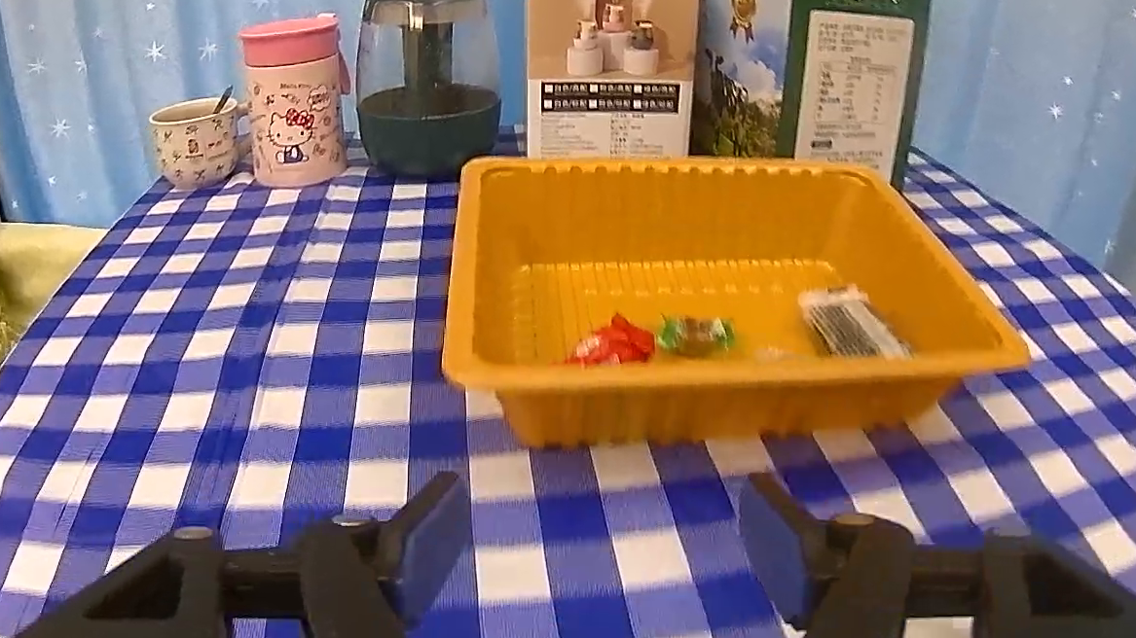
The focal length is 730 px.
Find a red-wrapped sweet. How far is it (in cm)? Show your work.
Pixel: (612, 342)
Edge pixels: (582, 340), (653, 337)
Span in the image = √((653 − 582)² + (340 − 337)²) = 71 px
Physical span ≈ 3.5 cm
Distance = focal length × physical span ÷ span in the image = 730 × 3.5 ÷ 71 = 36.0 cm
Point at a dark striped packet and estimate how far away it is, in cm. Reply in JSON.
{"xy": [851, 323], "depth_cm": 39.3}
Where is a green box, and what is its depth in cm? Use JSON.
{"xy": [851, 70], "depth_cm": 49.6}
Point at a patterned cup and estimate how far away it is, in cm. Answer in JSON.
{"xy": [194, 145], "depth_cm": 55.4}
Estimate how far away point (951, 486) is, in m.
0.319
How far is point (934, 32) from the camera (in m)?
0.789
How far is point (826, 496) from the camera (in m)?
0.315
